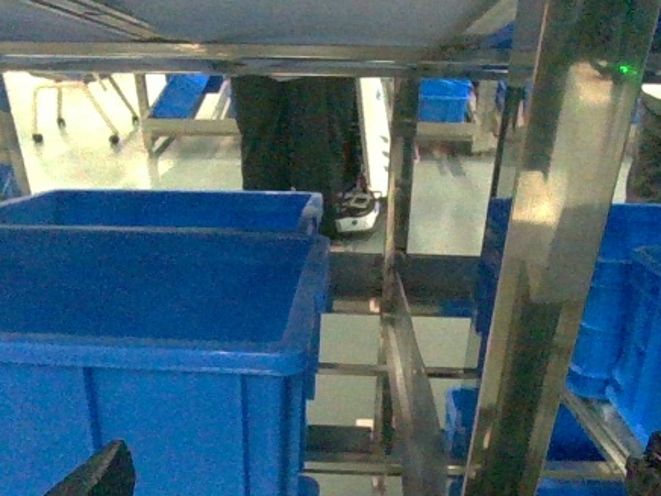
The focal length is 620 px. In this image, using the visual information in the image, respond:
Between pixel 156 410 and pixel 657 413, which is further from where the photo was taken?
pixel 657 413

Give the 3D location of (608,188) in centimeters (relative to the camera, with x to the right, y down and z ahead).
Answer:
(10.6, -2.2, 23.6)

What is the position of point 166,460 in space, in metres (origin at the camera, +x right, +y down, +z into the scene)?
(-0.111, 0.143, 0.402)

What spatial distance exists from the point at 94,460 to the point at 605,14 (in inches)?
7.99

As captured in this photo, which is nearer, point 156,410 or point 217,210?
point 156,410

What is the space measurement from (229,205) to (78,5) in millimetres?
692

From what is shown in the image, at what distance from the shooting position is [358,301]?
107.2 centimetres

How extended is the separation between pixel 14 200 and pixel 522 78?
92.5cm

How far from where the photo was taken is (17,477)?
0.419 metres

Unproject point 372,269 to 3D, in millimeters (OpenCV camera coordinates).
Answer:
(74, 39, 1095)

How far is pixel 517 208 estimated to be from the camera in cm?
23.9

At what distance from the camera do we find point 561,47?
0.213 m

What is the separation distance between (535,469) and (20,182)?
101.2 cm

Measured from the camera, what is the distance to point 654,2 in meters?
0.206

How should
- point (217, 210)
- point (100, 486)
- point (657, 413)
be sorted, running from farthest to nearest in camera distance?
point (217, 210) → point (657, 413) → point (100, 486)

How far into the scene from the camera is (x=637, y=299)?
58.2 cm

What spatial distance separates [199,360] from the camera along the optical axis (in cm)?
36.3

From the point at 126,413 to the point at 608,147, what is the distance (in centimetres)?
31.9

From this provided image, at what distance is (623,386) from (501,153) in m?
0.444

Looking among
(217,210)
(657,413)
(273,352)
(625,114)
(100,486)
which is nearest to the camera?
(100,486)

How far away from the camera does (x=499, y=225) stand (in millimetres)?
259

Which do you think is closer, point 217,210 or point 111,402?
point 111,402

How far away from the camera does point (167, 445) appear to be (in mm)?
398
